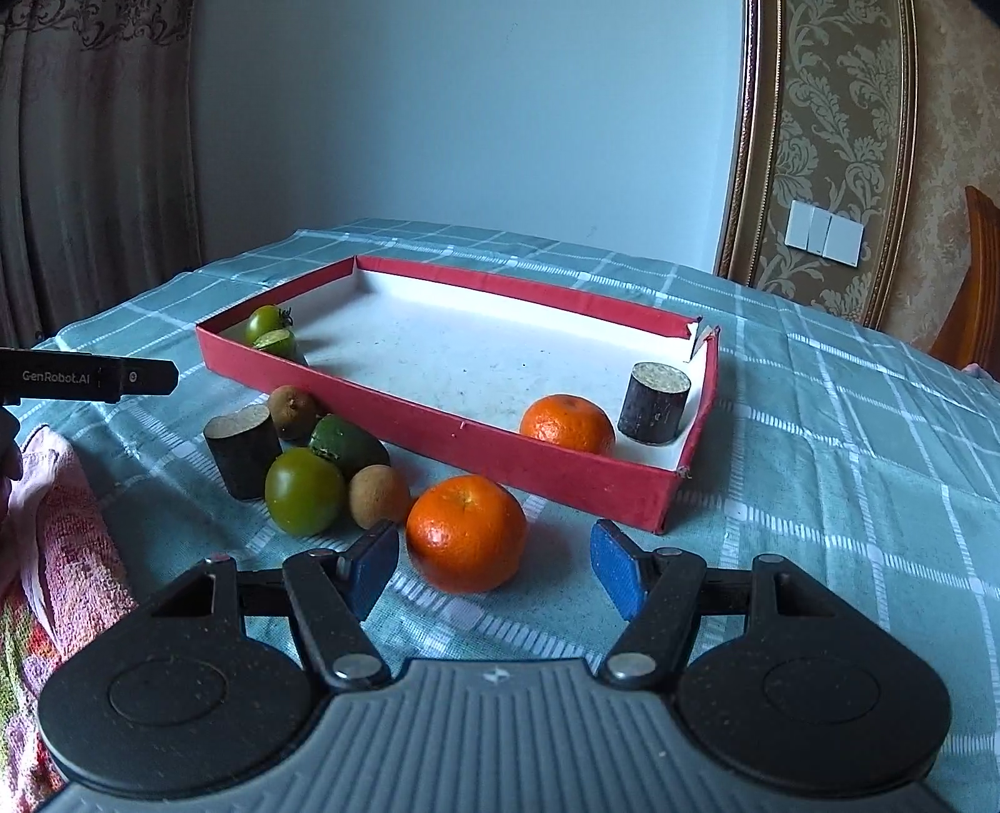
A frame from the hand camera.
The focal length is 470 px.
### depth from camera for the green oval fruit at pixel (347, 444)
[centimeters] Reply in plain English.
Measured from the camera, the green oval fruit at pixel (347, 444) is 19.5 centimeters away.

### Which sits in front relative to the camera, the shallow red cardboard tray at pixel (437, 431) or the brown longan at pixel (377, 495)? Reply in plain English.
Of the shallow red cardboard tray at pixel (437, 431) and the brown longan at pixel (377, 495), the lower depth value goes to the brown longan.

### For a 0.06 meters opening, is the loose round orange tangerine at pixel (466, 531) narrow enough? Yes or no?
yes

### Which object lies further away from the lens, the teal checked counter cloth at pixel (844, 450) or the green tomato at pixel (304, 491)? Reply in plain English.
As for the teal checked counter cloth at pixel (844, 450) and the green tomato at pixel (304, 491), the farther away is the teal checked counter cloth.

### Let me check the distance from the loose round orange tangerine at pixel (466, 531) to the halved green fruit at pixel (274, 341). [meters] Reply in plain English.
The straight-line distance between the loose round orange tangerine at pixel (466, 531) and the halved green fruit at pixel (274, 341) is 0.181 meters.

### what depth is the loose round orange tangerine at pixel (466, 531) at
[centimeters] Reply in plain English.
The loose round orange tangerine at pixel (466, 531) is at a depth of 15.1 centimeters.

